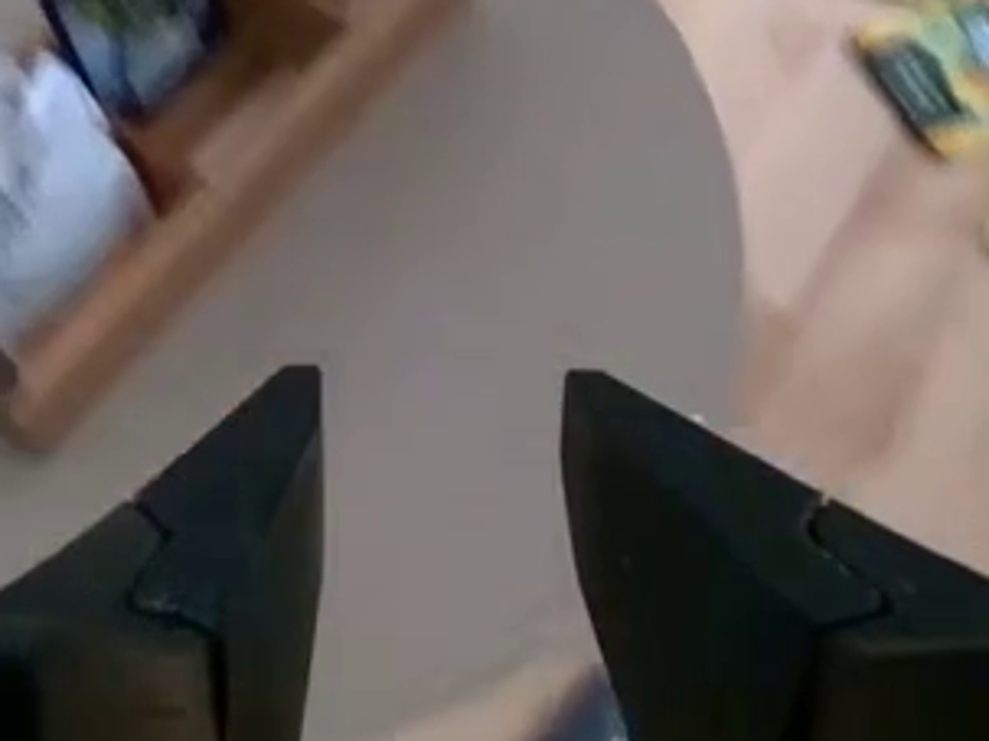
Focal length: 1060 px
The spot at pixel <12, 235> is 6.7 centimetres above the table.
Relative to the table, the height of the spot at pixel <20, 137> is 7.9 centimetres.
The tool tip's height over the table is 21.7 centimetres.
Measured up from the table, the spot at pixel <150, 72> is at 2.8 centimetres.
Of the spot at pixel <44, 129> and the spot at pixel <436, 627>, the spot at pixel <436, 627> is lower.
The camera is 32.1 centimetres above the table.
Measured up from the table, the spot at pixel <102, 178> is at 5.7 centimetres.
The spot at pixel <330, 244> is 0.0 centimetres above the table.
